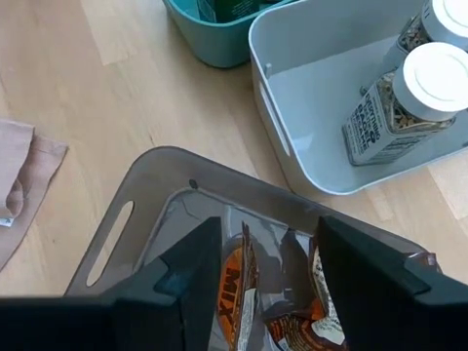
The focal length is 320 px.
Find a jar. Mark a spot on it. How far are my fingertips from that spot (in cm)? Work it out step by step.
Where the fingertips would meet: pixel (271, 227), depth ≈ 10.9 cm
Jar: pixel (409, 106), depth ≈ 18.1 cm
Forward = object depth - fingertip depth = 18.1 - 10.9 = 7.2 cm
Right of the fingertips ≈ 8.7 cm
Down from the fingertips ≈ -5.7 cm
Straight-line distance = √(forward² + right² + down²) = √(7.2² + 8.7² + (-5.7)²) = 12.6 cm
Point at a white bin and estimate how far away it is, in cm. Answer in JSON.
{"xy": [321, 40], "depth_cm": 27.4}
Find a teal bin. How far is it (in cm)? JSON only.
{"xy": [216, 39], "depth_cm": 24.0}
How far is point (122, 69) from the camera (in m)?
0.299
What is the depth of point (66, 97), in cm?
29.2
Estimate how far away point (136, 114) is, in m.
0.288
